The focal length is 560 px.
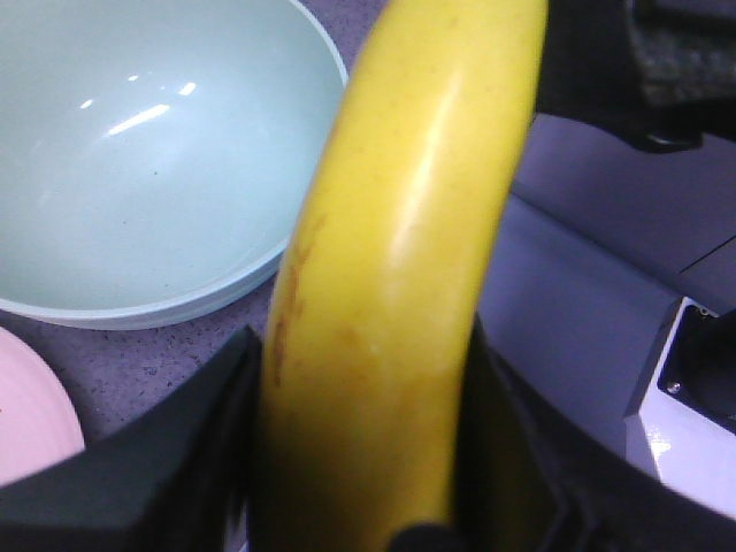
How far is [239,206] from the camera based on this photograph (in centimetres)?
32.2

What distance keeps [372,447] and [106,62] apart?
305 mm

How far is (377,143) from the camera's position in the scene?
99mm

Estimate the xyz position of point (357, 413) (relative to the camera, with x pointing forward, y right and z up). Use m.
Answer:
(0.094, -0.002, -0.027)

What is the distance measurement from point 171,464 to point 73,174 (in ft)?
0.95

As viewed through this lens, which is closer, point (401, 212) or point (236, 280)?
point (401, 212)

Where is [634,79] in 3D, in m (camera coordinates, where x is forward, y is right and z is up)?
(0.148, 0.069, 0.044)

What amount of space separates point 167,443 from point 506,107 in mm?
79

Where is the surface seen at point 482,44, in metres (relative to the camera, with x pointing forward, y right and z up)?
(0.103, 0.021, 0.037)

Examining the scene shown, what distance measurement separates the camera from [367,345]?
0.09 meters

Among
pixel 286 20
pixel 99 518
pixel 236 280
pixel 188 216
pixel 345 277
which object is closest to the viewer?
pixel 99 518

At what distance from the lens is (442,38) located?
4.01 inches

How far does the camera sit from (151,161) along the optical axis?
1.082 ft

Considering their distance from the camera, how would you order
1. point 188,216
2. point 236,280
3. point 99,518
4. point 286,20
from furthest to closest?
point 188,216 > point 286,20 > point 236,280 > point 99,518

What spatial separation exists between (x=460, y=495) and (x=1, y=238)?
26.1 centimetres

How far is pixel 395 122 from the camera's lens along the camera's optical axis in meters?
0.10

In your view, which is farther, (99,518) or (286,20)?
(286,20)

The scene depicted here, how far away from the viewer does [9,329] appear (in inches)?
11.34

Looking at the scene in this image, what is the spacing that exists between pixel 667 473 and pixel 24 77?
39.9 centimetres

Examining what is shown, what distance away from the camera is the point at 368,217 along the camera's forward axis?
0.10m

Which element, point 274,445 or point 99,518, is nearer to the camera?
point 99,518

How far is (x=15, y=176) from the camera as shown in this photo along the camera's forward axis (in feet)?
0.97

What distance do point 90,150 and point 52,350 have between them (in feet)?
0.37
